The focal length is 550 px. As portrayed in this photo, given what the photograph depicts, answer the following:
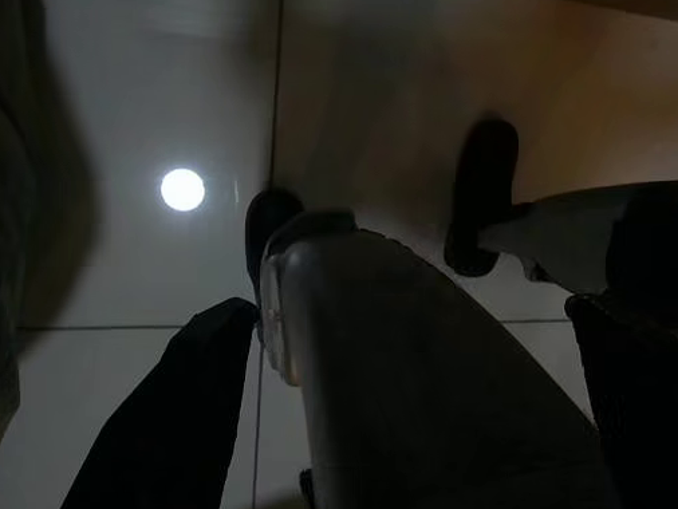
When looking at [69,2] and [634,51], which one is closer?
[69,2]

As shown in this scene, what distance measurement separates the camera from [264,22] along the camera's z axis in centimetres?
53.6

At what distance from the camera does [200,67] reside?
536 millimetres

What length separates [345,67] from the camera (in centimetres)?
56.5

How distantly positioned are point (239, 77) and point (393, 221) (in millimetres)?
226

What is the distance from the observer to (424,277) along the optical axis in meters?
0.20

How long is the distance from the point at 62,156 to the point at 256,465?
418mm

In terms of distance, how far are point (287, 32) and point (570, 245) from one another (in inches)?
13.33

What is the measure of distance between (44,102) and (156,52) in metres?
0.11

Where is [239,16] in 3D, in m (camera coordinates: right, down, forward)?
(-0.096, -0.230, 0.530)

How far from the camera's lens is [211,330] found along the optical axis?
9.4 cm

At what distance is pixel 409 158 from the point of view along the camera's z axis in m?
0.61

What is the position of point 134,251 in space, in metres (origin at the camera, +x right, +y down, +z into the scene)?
(-0.208, -0.004, 0.572)

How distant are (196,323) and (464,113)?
560 mm

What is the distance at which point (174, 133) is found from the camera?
1.797 feet

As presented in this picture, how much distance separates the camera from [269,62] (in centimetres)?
54.8

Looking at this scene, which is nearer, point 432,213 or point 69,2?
point 69,2

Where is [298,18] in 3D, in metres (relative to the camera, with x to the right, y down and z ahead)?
(-0.040, -0.235, 0.541)

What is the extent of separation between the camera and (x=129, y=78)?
522 mm

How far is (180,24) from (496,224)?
1.229 ft
